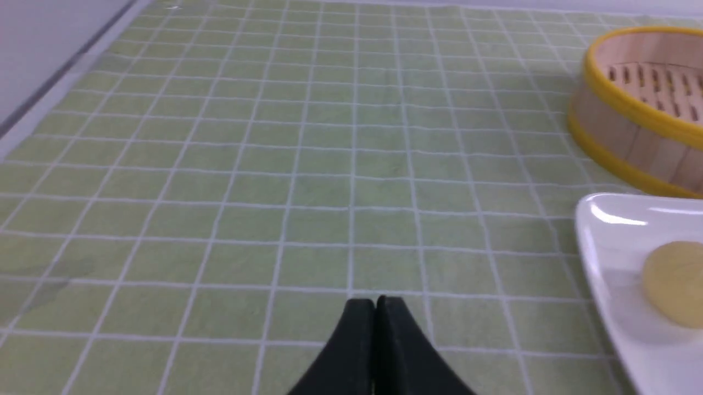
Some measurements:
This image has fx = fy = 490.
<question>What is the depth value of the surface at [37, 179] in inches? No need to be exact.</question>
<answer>16 inches.</answer>
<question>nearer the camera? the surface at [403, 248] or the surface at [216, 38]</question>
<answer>The surface at [403, 248].</answer>
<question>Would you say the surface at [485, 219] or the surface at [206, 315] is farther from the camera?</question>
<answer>The surface at [485, 219].</answer>
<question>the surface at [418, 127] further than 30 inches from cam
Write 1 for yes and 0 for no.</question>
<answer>0</answer>
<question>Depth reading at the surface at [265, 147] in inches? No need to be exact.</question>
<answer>17 inches.</answer>
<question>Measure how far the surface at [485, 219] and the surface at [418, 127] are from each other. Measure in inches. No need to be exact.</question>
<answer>5 inches.</answer>
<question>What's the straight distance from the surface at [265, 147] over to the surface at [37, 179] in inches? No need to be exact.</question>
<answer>7 inches.</answer>
